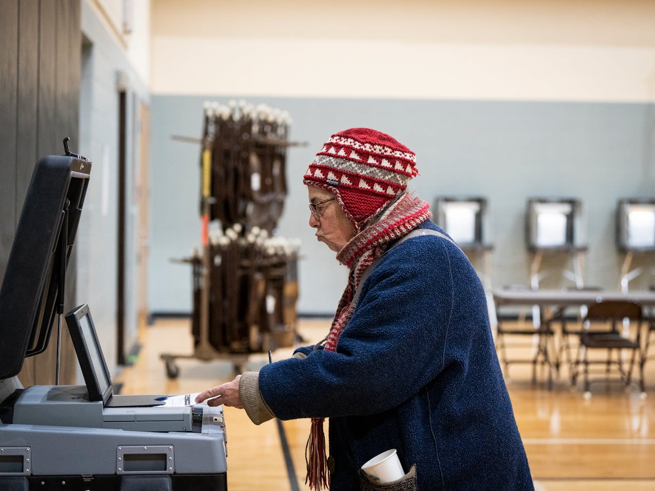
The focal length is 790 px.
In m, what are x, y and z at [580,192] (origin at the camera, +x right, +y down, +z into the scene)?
(3.40, -0.71, 10.71)

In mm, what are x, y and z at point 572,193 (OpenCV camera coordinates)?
(3302, -704, 10698)

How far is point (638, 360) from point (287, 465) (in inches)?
195

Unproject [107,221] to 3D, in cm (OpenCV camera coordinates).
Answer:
(-165, -18, 595)

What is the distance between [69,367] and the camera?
3.46 metres

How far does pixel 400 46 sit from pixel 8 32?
859 cm

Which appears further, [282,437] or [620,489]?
[282,437]

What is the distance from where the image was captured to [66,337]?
3392 millimetres

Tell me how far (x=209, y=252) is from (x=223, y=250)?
0.12 metres

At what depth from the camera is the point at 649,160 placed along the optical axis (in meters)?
10.8

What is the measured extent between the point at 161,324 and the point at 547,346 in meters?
4.75

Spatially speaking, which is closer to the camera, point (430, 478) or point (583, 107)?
point (430, 478)

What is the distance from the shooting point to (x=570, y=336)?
401 inches

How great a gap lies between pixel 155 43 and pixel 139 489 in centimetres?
952

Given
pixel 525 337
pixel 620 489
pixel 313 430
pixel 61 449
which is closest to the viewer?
pixel 61 449

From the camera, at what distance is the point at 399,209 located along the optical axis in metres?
1.68

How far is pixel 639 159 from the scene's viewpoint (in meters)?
10.8

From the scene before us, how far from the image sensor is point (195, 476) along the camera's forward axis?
4.59 feet

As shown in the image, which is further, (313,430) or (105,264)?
(105,264)

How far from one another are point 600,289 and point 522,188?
3.03 metres

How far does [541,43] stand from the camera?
35.1 ft

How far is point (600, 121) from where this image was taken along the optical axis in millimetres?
10739

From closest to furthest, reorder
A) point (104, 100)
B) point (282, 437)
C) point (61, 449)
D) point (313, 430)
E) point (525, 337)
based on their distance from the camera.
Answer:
1. point (61, 449)
2. point (313, 430)
3. point (282, 437)
4. point (104, 100)
5. point (525, 337)
